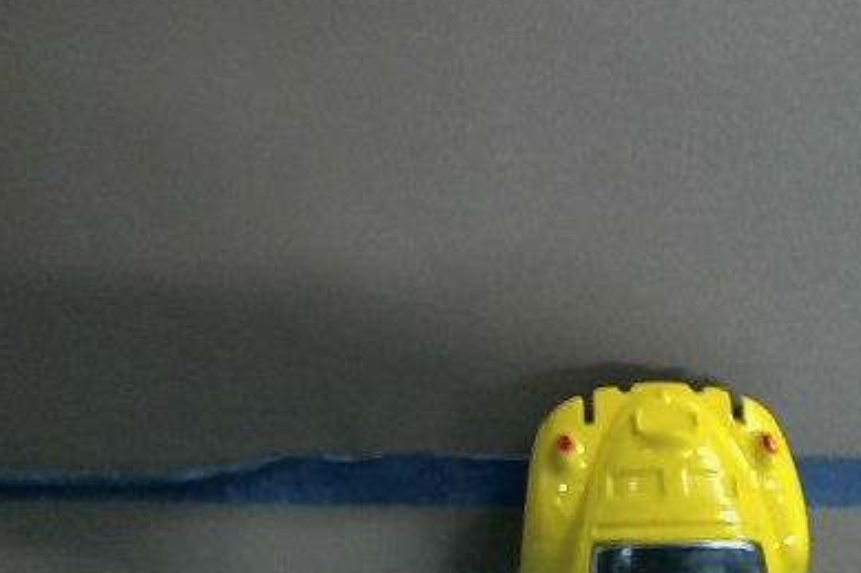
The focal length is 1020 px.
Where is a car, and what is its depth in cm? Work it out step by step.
Location: (662, 558)
Edges: (523, 546), (808, 546)
Apparent span = 808 − 523 = 285 px
Actual span ≈ 4.4 cm
Depth = focal length × actual span ÷ apparent span = 1020 × 4.4 ÷ 285 = 15.7 cm
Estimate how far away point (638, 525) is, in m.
0.149
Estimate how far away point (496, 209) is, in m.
0.171
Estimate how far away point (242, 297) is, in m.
0.172
